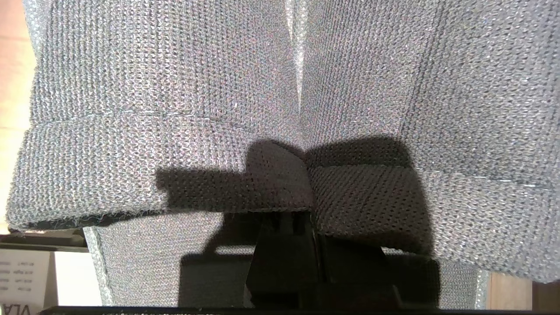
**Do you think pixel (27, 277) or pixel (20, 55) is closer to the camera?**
pixel (27, 277)

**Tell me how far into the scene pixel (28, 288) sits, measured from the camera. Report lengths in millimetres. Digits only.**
331

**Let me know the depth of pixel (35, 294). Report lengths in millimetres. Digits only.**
332

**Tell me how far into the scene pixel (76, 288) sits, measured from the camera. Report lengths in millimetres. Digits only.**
336

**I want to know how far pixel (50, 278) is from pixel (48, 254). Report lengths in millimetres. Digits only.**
29

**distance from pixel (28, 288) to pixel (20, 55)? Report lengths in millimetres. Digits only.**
534

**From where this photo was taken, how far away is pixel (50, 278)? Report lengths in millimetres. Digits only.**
333

